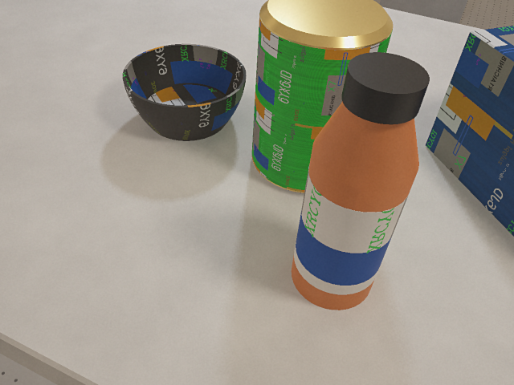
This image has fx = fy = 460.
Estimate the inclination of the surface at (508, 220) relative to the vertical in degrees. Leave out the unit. 0
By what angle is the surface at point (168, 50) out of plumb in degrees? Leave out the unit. 7
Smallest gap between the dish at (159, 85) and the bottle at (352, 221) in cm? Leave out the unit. 10.8
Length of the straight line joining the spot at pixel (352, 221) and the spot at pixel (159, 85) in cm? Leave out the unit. 23.3
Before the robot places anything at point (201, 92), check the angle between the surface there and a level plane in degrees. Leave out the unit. 0
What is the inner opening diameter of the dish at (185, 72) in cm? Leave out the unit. 8.5
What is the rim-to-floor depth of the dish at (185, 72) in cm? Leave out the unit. 3.1
